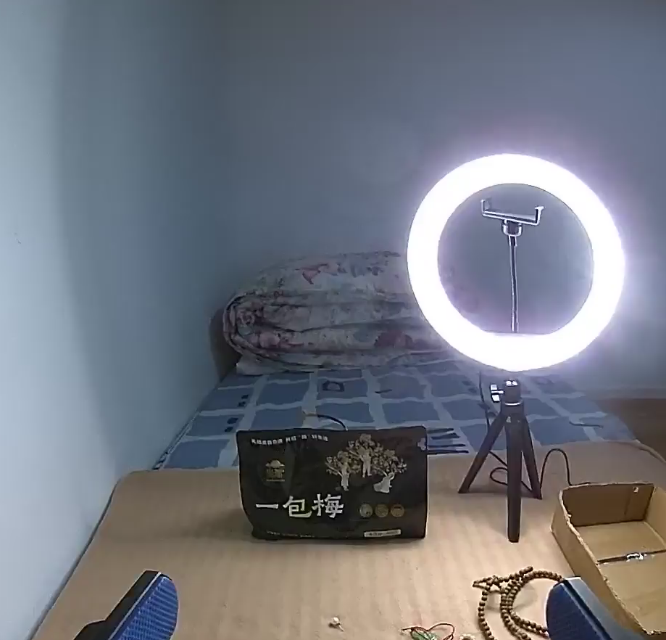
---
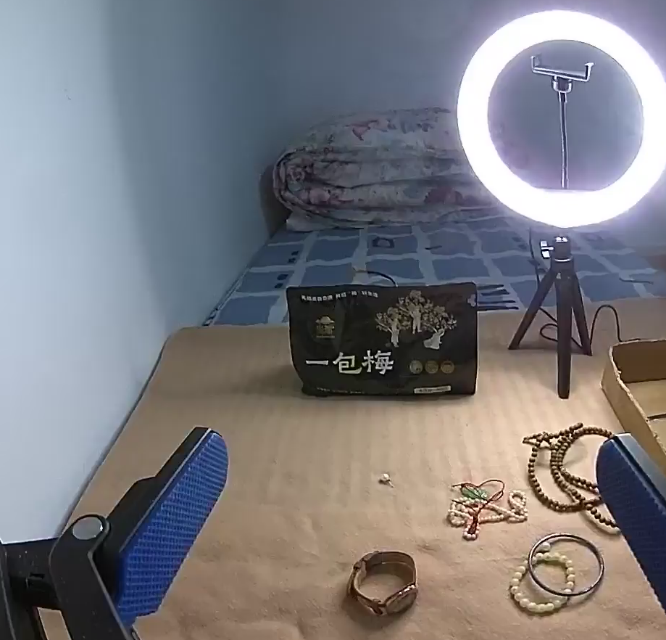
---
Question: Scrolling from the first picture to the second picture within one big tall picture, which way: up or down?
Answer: down

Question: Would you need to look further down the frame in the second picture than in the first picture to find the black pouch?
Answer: no

